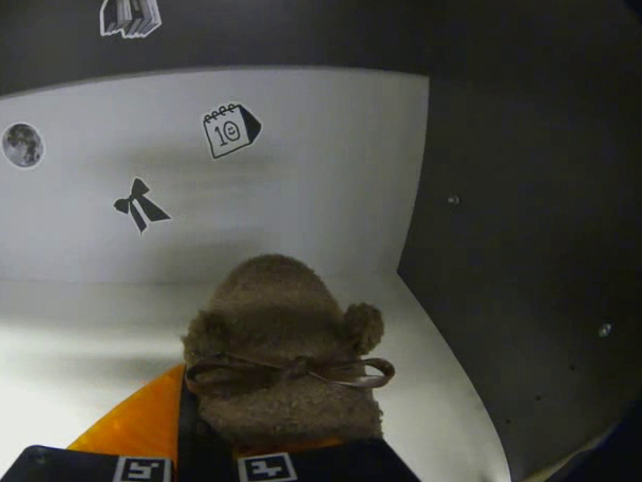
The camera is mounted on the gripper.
Tell me the distance from the viewpoint to point column 313, row 17.
Answer: 8.0 inches.
Depth-wise, point column 12, row 136 or point column 373, row 245: which comes first?
Answer: Point column 12, row 136.
Along the viewing direction, how far away is point column 367, row 144?
Answer: 10.7 inches.
What's the distance from my viewpoint to point column 54, row 411?
Answer: 5.5 inches.
